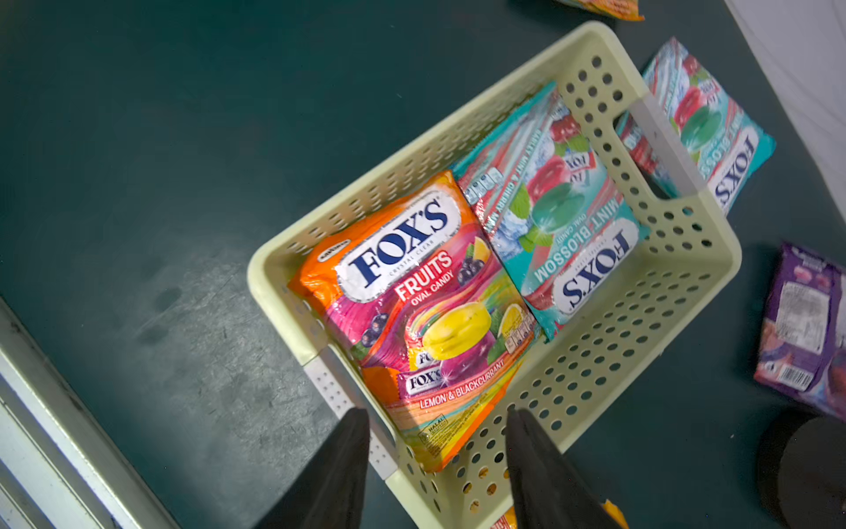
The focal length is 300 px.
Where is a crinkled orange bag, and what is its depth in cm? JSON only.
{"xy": [410, 289], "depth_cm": 18.3}
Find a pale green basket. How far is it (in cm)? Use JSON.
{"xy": [577, 371], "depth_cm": 24.9}
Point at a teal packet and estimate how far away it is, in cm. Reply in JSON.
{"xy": [727, 144], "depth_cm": 28.8}
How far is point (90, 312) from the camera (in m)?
0.162
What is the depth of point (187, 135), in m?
0.182
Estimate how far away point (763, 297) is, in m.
0.322
